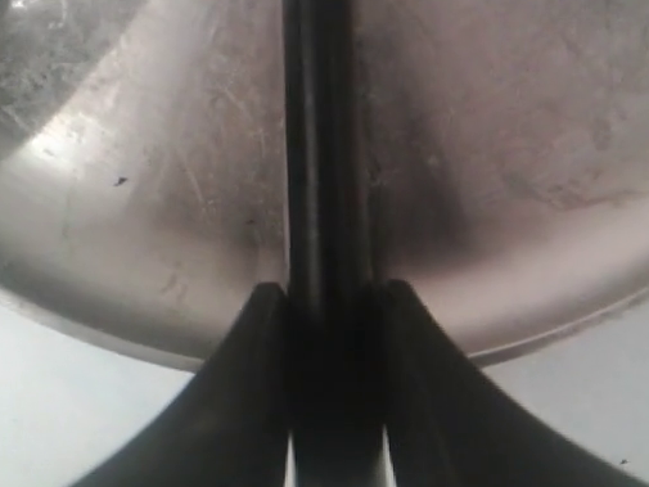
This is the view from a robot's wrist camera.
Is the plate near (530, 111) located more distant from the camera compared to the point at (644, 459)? No.
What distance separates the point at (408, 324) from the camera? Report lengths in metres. 0.103m.
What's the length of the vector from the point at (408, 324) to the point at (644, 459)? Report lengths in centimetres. 9.6cm.
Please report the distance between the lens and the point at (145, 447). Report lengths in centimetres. 7.4cm.
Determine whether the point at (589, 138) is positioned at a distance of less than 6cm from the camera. No.
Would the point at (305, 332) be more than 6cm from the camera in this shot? Yes.
